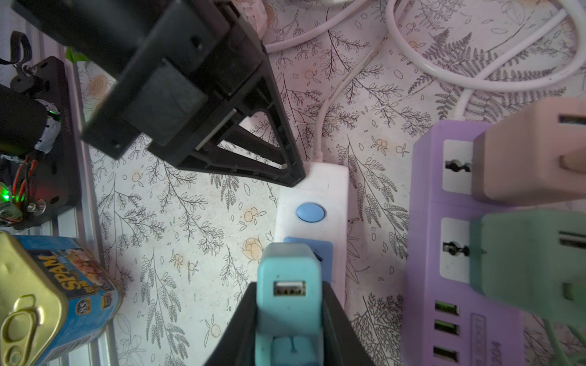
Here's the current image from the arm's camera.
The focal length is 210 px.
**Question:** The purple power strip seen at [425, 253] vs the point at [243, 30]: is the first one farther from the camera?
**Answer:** Yes

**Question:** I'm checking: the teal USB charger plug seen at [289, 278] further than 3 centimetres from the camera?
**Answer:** Yes

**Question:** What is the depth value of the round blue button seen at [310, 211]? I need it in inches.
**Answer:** Approximately 5.6 inches

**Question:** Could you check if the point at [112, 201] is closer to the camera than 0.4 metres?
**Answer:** Yes

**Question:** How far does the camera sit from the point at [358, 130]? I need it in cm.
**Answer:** Approximately 18.3 centimetres

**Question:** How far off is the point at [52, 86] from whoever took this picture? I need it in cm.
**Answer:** Approximately 25.3 centimetres

